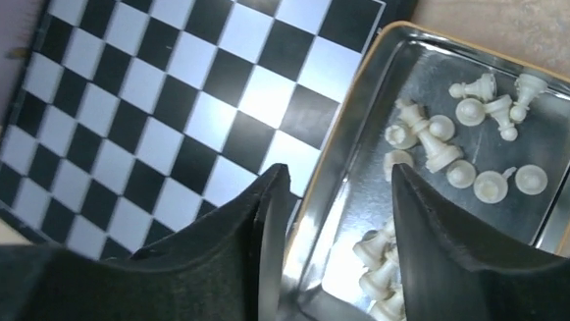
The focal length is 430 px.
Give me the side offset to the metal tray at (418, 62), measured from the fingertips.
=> About 4.6 centimeters to the right, I think.
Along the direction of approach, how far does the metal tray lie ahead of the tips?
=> Around 10.8 centimeters forward.
